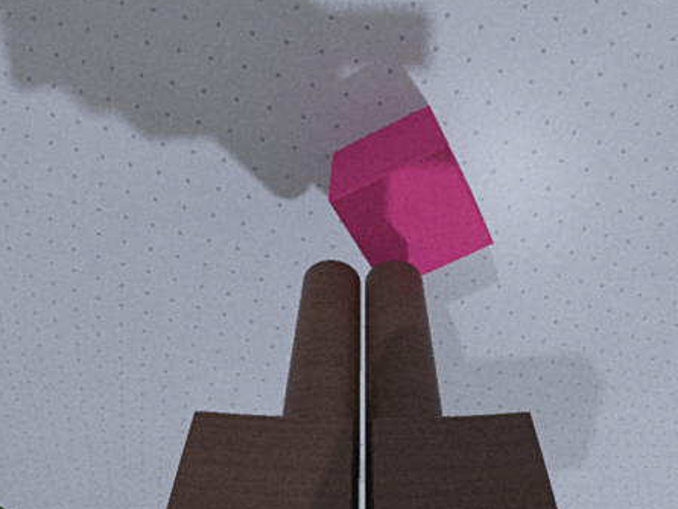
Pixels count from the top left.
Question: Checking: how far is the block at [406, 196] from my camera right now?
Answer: 10.7 centimeters

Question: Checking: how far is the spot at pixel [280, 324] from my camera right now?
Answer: 16.3 centimeters

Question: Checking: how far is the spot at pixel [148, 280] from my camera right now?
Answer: 15.5 centimeters

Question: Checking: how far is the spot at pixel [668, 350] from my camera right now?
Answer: 16.9 centimeters

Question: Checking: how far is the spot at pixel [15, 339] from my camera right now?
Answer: 17.5 centimeters

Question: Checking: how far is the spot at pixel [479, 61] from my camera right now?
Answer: 11.6 centimeters

